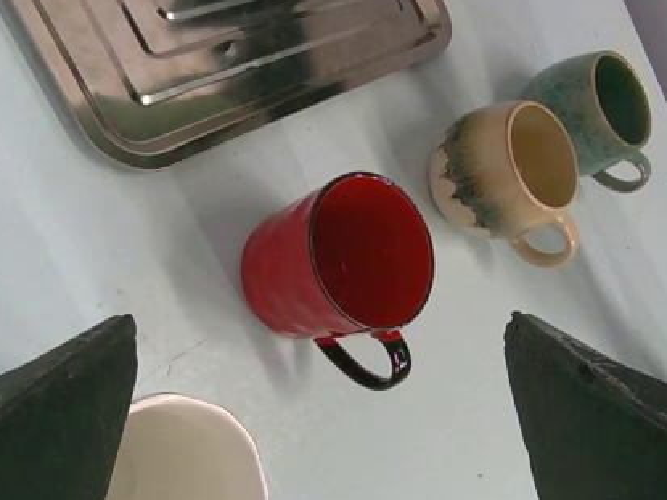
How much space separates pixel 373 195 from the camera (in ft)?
1.206

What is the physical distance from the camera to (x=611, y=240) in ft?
2.153

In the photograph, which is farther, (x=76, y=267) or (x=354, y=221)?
(x=354, y=221)

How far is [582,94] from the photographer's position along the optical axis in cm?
53.0

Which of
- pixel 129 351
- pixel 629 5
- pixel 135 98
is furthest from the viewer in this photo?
pixel 629 5

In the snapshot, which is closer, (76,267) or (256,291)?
(76,267)

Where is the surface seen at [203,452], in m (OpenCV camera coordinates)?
(-0.054, 0.085, 0.260)

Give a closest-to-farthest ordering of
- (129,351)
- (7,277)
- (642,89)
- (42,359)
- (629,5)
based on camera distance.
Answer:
(42,359)
(129,351)
(7,277)
(642,89)
(629,5)

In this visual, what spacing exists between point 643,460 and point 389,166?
412 mm

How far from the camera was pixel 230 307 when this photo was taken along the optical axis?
38.1cm

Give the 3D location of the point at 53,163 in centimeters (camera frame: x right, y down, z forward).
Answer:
(-15.1, -4.7, 33.6)

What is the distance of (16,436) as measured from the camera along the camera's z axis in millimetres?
92

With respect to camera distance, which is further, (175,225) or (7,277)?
(175,225)

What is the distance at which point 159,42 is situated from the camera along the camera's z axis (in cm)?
38.7

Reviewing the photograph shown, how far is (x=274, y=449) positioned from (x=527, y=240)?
0.956 ft

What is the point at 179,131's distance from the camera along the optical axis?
0.381 meters

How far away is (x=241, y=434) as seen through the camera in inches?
9.69

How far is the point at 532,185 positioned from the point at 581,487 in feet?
1.364

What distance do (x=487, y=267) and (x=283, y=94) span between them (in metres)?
0.226

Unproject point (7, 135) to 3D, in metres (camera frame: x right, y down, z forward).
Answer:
(-0.170, -0.059, 0.325)

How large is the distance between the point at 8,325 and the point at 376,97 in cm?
31.1

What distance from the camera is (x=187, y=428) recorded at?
25.3 centimetres

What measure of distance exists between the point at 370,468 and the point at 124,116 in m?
0.273
